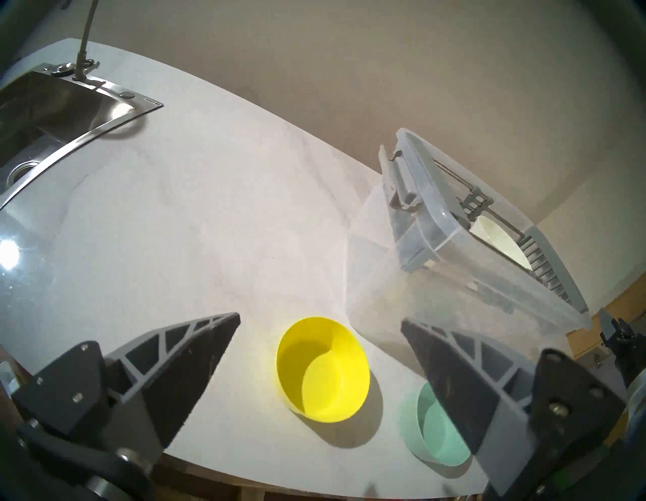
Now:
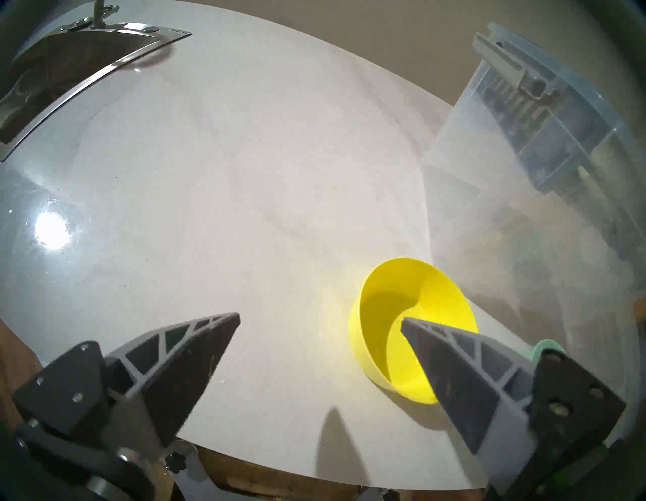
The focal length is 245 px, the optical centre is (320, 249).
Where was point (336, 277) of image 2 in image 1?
[267, 329]
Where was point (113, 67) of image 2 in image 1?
[93, 135]
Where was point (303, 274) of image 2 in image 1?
[240, 328]
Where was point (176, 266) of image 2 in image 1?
[142, 320]
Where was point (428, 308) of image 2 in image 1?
[338, 355]
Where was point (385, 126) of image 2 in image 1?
[321, 201]
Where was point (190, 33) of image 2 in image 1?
[162, 105]
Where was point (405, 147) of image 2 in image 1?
[336, 219]
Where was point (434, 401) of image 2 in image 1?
[329, 422]
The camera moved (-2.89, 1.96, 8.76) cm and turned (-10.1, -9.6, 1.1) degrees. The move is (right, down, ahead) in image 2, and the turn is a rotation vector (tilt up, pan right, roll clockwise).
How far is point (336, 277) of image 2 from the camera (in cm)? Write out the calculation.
Match in image 1: (267, 329)
Lens distortion: small
Corrected for the turn = (267, 329) rotated by (10.1, 9.6, -1.1) degrees = (311, 283)
Disparity in x = 311 - 336 = -25 px
Pixels from centre = 311 - 320 = -9 px
Depth = (focal length * move right - pixels from centre * move ahead) / disparity = (245 * (-2.89) - (-9) * 8.76) / (-25) = (-708.05 - (-78.84)) / (-25) = -629.21 / (-25) = 25.2 cm
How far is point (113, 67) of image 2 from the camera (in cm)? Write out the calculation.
Match in image 1: (93, 135)
Lens distortion: too large to triangulate
Depth ~ 29.7 cm
